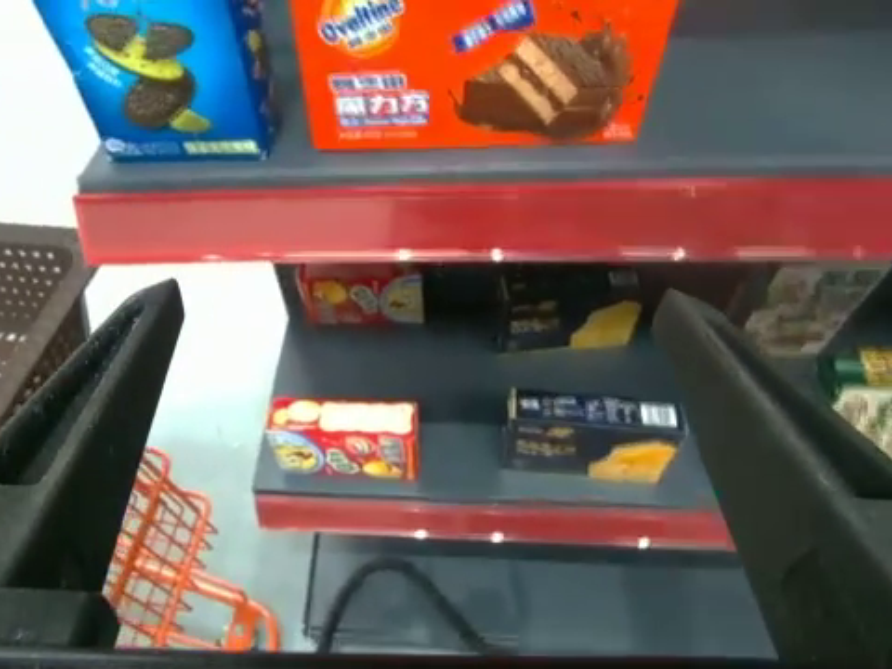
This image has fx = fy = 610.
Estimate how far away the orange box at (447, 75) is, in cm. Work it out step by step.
Actual size ≈ 17.0 cm
Edges: (303, 75), (655, 75)
Size in the image = 655 - 303 = 352 px
Depth = focal length * actual size / size in the image = 610 * 17.0 / 352 = 29.5 cm
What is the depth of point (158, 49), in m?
0.292
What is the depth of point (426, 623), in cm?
110.6
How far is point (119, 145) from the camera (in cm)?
34.3
